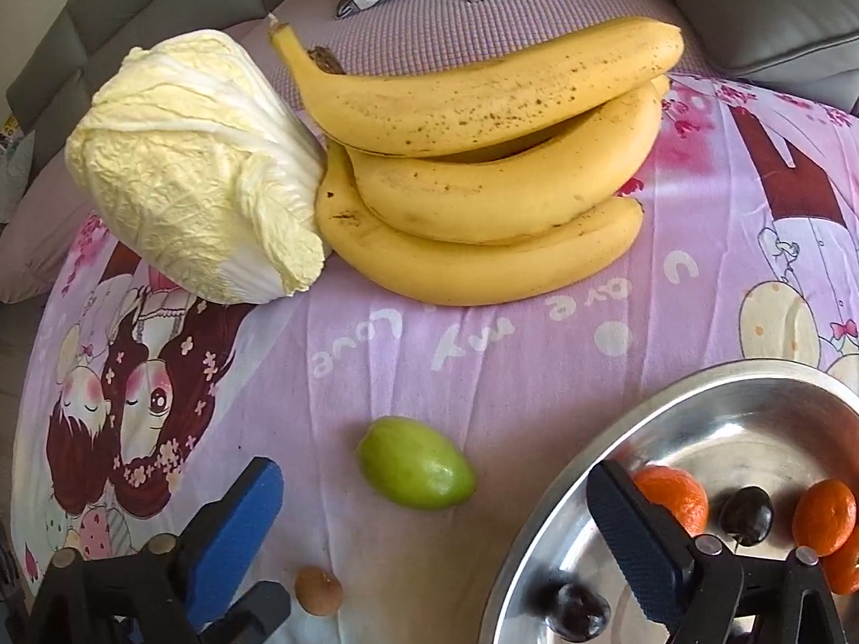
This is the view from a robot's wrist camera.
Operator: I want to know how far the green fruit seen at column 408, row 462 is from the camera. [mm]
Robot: About 159 mm
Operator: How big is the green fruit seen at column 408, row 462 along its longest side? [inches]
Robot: About 2.0 in
